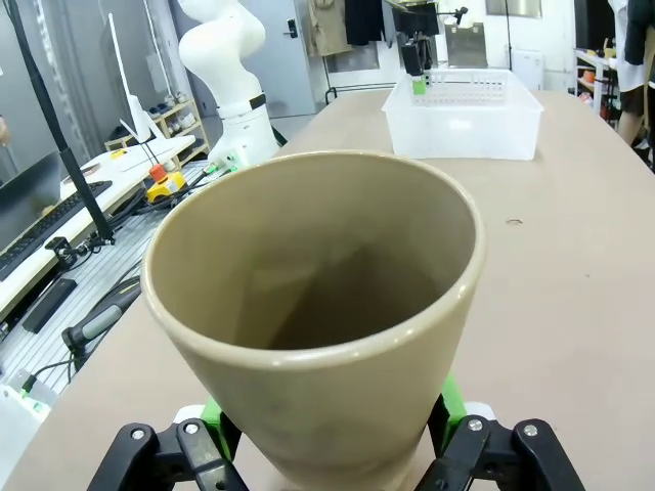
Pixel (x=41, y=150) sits 1.97 metres from the camera.
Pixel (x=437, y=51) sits 3.28 metres from the camera.
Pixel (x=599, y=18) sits 2.41 metres from the camera.
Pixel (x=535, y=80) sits 2.86 metres from the camera.
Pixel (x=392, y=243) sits 0.13 metres from the camera.
